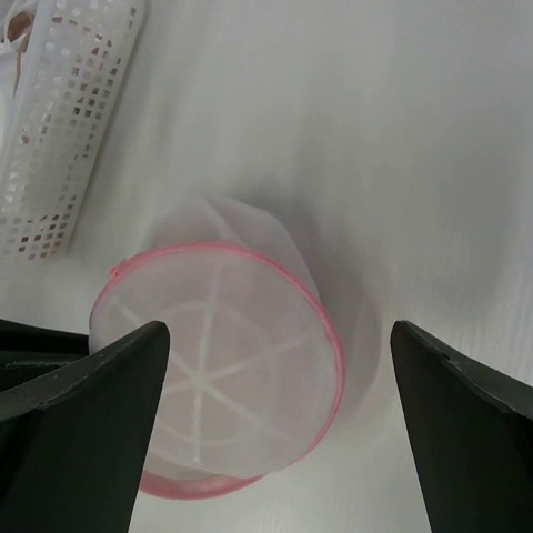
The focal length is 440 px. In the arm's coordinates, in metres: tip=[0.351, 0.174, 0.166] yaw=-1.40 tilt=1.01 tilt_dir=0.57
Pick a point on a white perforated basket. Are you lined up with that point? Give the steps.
White perforated basket: pixel (81, 44)
Spot straight below the gripper: (404, 306)
Error right in the image ≈ -0.236 m
Error up in the image ≈ 0.202 m
Image right, in the arm's axes = (cos(yaw), sin(yaw)) = (cos(-1.40), sin(-1.40)) = (0.170, -0.985)
Image up, in the arm's axes = (-sin(yaw), cos(yaw)) = (0.985, 0.170)
Move = error right · image right + error up · image up = -0.236 · (0.170, -0.985) + 0.202 · (0.985, 0.170) = (0.159, 0.267) m
Target = tip + move = (0.351, 0.174) + (0.159, 0.267) = (0.510, 0.441) m
Distance to move = √(0.159² + 0.267²) = 0.311 m
Lined up (within 0.02 m)? 0.311 ≥ 0.02, so no
